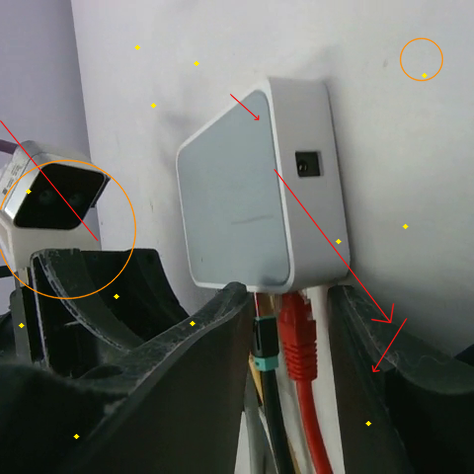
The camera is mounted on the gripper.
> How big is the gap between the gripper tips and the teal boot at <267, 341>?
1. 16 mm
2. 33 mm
2. 33 mm
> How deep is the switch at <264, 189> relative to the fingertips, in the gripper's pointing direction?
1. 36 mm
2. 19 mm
2. 19 mm
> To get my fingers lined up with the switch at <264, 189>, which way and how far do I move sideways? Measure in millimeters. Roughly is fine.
left: 8 mm
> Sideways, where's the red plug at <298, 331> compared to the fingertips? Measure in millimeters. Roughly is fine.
right: 3 mm
